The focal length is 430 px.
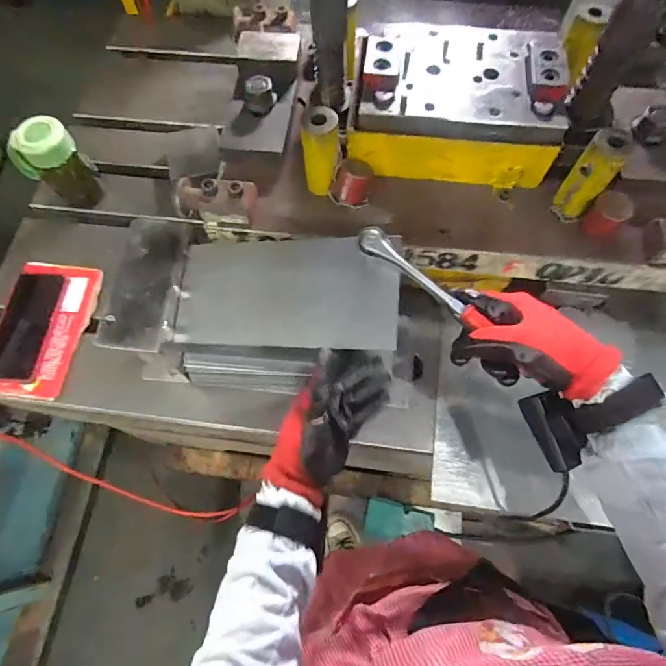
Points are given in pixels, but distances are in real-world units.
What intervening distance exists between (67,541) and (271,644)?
1324mm

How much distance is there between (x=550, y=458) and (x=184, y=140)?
2.199 ft

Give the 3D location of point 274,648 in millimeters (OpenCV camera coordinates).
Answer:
(-44, 239, 325)

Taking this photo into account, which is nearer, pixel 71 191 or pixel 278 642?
pixel 278 642

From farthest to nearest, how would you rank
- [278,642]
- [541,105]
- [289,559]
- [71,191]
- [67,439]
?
1. [67,439]
2. [71,191]
3. [541,105]
4. [289,559]
5. [278,642]

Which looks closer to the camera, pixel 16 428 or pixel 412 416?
pixel 412 416

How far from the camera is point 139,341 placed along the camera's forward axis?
0.466 metres

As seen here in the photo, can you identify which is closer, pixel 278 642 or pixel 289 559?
pixel 278 642

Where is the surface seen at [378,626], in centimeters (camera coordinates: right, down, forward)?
(4.3, 27.7, 40.5)

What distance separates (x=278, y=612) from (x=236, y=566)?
0.168ft

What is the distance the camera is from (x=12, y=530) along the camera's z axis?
43.19 inches

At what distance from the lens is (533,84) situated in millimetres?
470

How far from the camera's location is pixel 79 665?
133.2 cm

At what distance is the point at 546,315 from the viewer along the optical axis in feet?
1.237

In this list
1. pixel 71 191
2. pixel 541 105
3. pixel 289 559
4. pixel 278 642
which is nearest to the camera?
pixel 278 642

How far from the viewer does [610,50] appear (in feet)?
1.455

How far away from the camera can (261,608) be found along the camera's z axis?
33.4 cm

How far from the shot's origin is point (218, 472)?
1285mm

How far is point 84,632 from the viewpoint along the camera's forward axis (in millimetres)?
1358

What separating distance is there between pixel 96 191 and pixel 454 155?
554 mm

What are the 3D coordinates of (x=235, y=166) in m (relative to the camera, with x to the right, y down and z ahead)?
(-0.123, -0.212, 0.545)

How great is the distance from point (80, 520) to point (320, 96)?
1.447 metres

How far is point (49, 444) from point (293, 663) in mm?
1243
